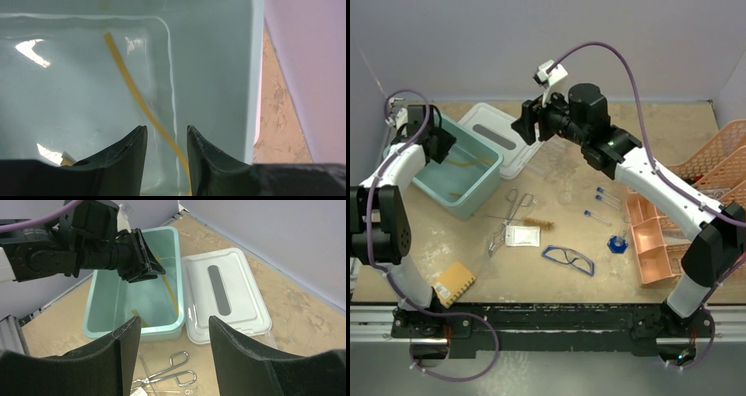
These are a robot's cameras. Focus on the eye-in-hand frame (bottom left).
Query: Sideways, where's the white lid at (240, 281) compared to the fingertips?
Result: 18.6cm to the right
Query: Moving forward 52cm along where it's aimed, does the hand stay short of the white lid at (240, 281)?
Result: No
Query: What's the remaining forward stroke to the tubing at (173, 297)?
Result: 25.2cm
